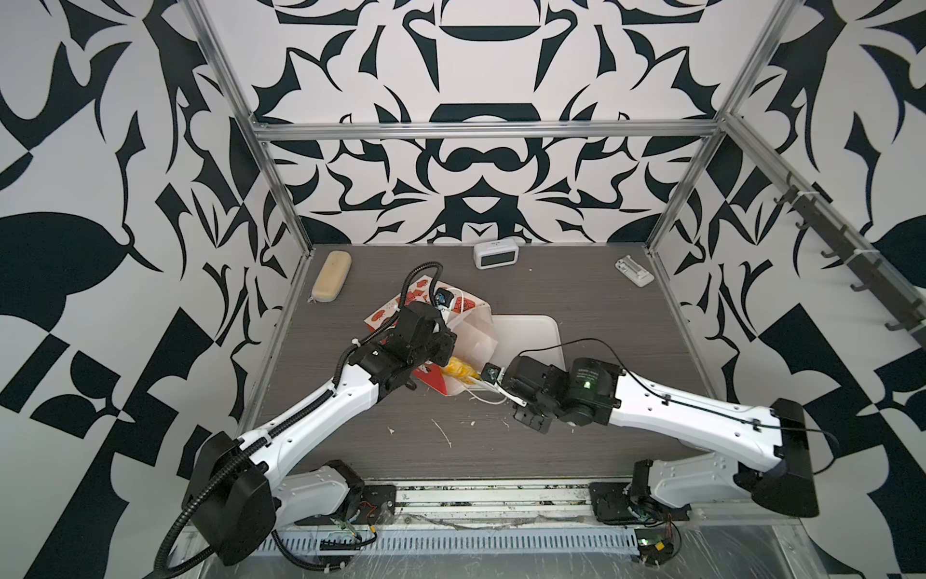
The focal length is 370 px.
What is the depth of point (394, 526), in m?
0.72
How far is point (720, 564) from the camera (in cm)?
68.9
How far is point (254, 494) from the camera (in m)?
0.39
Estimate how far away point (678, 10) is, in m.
0.76
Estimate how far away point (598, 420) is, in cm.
50.5
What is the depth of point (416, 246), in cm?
126.8
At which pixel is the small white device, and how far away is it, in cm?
(629, 267), 116.2 cm
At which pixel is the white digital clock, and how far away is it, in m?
(493, 254), 1.117 m
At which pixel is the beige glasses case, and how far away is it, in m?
(330, 280), 1.103 m
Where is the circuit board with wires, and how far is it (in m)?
(656, 545), 0.710 m
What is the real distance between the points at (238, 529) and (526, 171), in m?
0.99
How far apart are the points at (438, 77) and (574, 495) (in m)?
0.98
